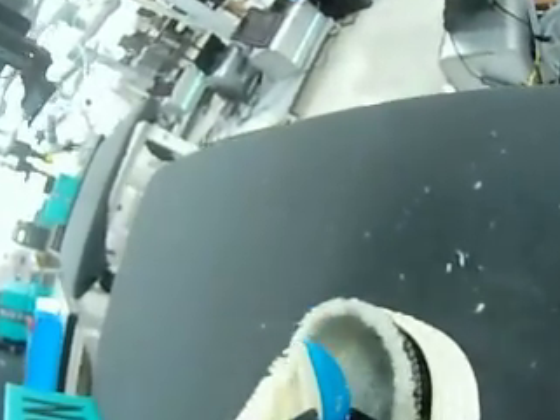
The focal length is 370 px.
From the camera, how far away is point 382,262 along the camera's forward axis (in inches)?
7.22

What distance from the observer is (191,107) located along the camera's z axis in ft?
9.976

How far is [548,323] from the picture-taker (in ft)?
0.356

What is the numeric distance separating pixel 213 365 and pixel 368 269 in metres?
0.151

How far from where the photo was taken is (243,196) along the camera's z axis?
1.066ft

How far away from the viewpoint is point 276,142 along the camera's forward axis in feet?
1.057

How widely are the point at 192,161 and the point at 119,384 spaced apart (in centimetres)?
30.6

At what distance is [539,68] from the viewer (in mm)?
694

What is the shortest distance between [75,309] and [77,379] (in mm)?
249

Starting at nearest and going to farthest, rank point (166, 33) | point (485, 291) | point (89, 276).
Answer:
point (485, 291) < point (89, 276) < point (166, 33)

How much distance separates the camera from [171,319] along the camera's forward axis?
347 millimetres

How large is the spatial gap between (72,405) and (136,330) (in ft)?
0.690

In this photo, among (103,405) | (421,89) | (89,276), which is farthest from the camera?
(421,89)

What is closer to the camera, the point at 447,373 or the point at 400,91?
the point at 447,373

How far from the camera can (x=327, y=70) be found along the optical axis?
5.938 ft

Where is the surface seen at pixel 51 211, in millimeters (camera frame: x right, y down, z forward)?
(-1705, -74, 2378)

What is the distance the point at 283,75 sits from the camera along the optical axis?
6.243ft

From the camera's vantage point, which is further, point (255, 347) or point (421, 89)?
point (421, 89)

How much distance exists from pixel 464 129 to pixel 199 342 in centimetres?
25.2

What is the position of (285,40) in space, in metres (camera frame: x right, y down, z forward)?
(0.001, -0.866, 1.741)

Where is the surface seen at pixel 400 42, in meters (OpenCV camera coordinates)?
(0.501, -0.777, 1.481)

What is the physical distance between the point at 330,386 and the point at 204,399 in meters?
0.198

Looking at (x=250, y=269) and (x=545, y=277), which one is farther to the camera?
(x=250, y=269)
